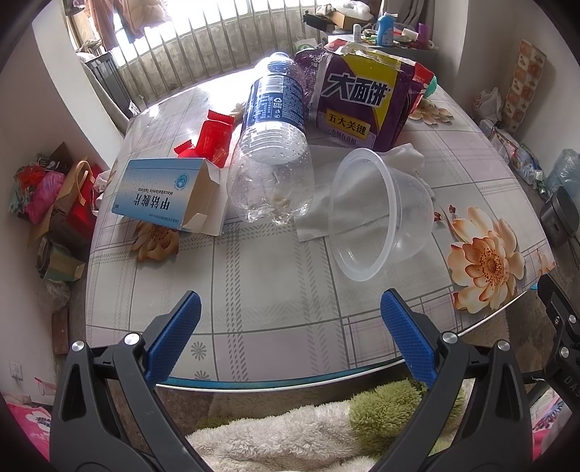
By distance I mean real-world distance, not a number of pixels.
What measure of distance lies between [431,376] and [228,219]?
7.88 inches

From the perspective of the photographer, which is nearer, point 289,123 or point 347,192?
point 289,123

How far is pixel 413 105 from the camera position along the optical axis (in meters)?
0.186

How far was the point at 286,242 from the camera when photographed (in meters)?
0.189

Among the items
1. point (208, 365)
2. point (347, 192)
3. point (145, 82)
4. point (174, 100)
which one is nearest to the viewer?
point (208, 365)

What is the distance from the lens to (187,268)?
188 mm

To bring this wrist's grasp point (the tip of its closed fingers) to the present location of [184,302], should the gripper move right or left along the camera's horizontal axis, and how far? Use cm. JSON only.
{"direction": "left", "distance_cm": 5.0}

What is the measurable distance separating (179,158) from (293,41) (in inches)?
93.13

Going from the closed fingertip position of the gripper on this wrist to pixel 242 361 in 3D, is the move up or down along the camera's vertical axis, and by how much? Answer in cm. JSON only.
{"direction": "down", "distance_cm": 6.1}

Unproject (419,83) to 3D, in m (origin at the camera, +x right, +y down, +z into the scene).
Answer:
(0.140, -0.160, 0.173)

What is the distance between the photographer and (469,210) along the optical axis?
0.585 ft

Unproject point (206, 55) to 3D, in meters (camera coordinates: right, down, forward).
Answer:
(-0.844, -1.746, 1.580)

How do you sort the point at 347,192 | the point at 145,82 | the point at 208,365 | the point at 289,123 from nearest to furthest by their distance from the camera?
1. the point at 208,365
2. the point at 289,123
3. the point at 347,192
4. the point at 145,82

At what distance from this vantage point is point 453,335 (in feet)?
0.200

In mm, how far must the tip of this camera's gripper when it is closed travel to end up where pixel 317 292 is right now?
39

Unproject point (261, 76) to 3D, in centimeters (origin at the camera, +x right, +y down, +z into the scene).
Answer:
(-3.2, -16.2, 19.2)

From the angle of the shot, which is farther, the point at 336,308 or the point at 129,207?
the point at 129,207

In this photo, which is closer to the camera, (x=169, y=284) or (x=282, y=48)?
(x=169, y=284)

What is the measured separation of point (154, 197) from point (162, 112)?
340mm

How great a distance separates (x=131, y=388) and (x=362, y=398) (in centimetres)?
14.1

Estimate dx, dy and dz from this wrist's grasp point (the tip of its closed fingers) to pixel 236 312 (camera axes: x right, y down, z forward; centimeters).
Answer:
(-4.3, 2.9, 3.1)

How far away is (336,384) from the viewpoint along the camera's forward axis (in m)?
0.128

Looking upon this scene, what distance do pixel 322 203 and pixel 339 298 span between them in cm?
8.9

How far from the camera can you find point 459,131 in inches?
9.68

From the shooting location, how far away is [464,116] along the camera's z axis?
0.269 m

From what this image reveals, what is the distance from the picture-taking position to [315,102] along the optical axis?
0.751 feet

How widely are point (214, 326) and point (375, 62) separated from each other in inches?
10.94
